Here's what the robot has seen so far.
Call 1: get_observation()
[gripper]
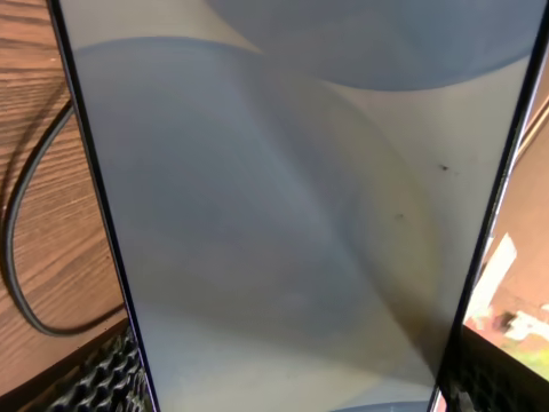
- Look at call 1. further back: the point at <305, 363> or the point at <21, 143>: the point at <21, 143>
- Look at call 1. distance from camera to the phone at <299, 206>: 7.0 cm
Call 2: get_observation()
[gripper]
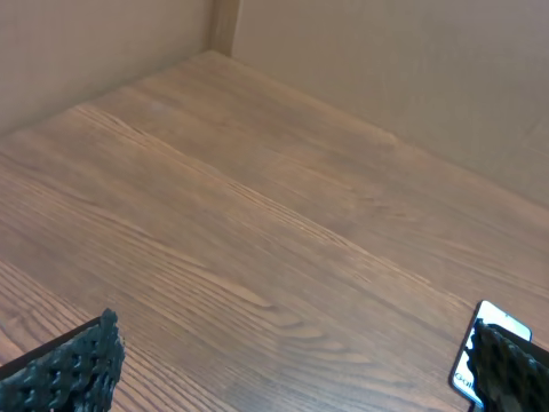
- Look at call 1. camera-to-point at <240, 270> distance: 7.8 cm
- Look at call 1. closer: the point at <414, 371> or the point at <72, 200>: the point at <414, 371>
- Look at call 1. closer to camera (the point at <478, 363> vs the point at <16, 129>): the point at <478, 363>
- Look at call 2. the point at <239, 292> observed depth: 44.6 cm
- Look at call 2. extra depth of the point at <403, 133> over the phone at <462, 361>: 37.2 cm
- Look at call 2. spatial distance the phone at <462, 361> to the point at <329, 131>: 48.8 cm
